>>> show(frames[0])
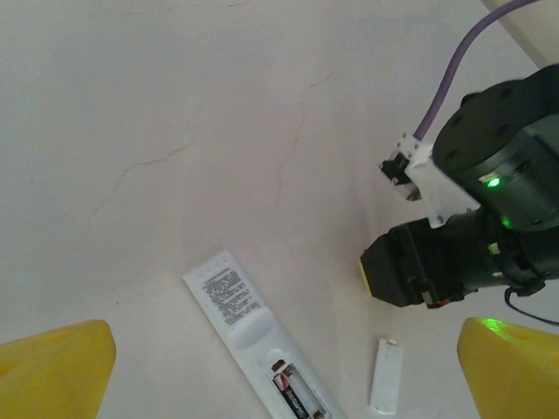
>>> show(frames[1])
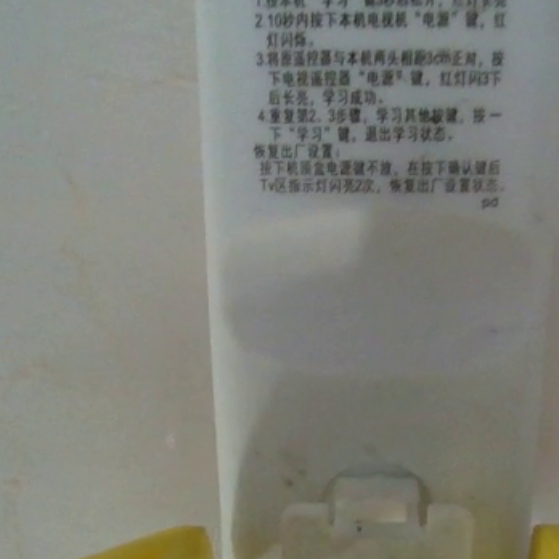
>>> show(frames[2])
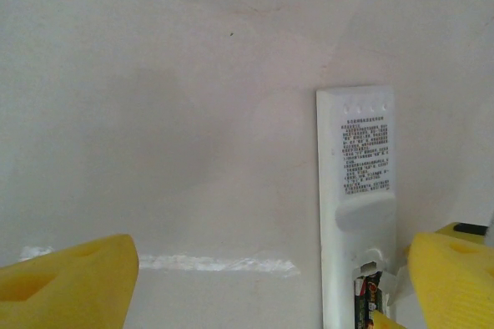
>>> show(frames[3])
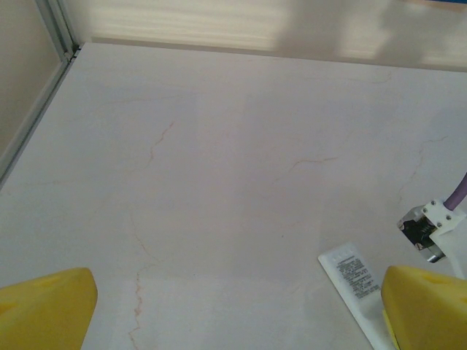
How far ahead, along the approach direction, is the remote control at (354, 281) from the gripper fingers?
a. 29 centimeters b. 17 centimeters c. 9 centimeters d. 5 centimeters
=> b
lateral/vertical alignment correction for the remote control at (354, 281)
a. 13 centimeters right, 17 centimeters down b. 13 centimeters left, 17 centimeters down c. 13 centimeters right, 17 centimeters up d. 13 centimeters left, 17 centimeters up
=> a
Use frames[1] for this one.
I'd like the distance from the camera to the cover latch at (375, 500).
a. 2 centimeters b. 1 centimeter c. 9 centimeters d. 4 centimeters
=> c
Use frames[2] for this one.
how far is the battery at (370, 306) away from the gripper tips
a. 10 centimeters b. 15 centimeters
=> b
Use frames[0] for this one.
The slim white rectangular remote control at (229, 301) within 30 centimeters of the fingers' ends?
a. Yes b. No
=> a
